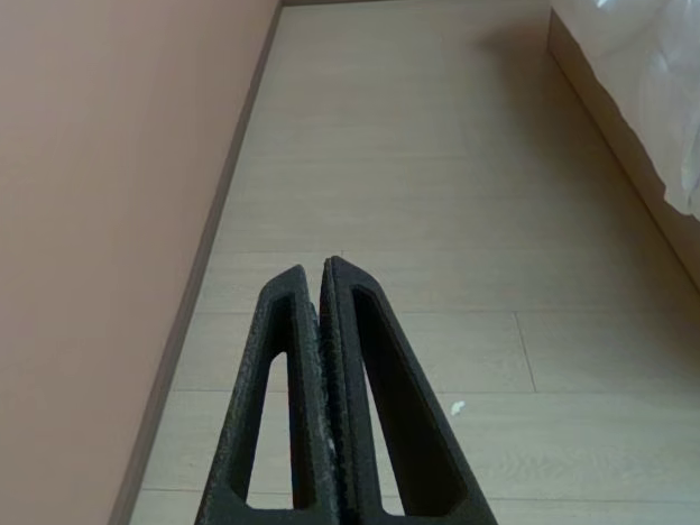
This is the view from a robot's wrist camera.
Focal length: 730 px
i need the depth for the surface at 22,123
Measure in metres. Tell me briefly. The depth is 0.67 meters.
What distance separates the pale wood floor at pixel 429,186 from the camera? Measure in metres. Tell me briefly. The pale wood floor at pixel 429,186 sits about 1.67 meters away.
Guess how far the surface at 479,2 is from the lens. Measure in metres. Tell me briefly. It's roughly 2.80 meters from the lens.
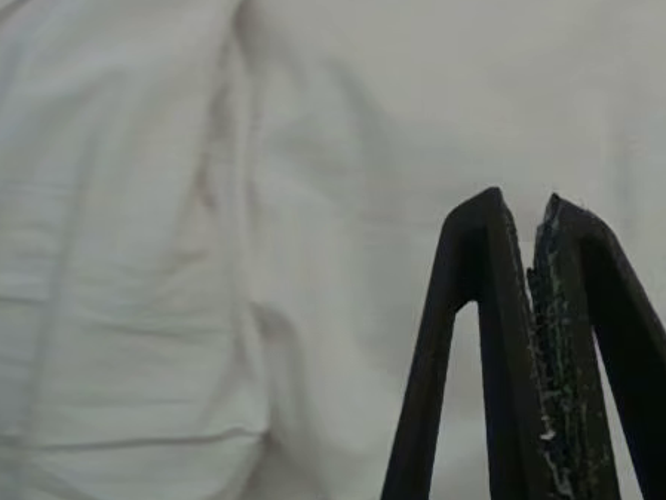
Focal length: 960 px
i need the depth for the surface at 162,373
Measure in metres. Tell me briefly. The depth is 0.37 meters.
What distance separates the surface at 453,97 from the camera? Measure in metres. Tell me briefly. The surface at 453,97 sits about 0.40 meters away.
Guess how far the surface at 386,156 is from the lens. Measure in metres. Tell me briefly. It's roughly 0.40 meters from the lens.
